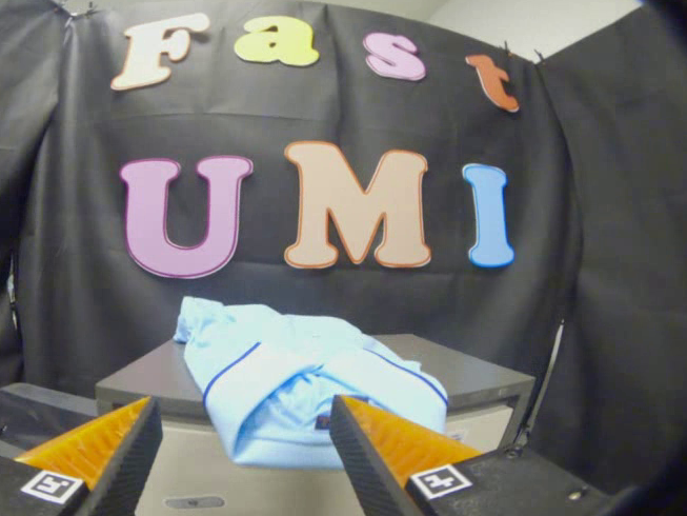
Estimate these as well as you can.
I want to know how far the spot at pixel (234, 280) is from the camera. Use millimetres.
690 mm

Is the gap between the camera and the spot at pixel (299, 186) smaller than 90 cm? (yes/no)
yes

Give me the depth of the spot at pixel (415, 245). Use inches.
29.9 in

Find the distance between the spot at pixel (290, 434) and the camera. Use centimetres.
19.0 cm

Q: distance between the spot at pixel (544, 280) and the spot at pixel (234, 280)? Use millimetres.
819 mm

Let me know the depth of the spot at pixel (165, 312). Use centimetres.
66.2 cm

